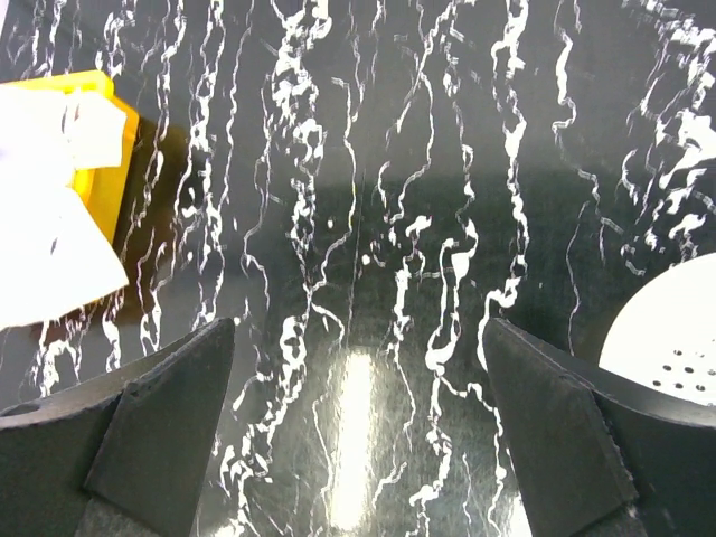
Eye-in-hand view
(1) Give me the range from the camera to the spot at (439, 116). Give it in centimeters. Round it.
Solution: 38 cm
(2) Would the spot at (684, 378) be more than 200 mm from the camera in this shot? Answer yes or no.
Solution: Yes
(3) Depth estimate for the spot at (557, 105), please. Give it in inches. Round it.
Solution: 14 in
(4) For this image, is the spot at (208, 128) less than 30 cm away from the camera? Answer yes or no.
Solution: No
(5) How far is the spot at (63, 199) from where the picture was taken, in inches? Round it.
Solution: 16 in
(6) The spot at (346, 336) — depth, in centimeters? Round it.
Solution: 37 cm
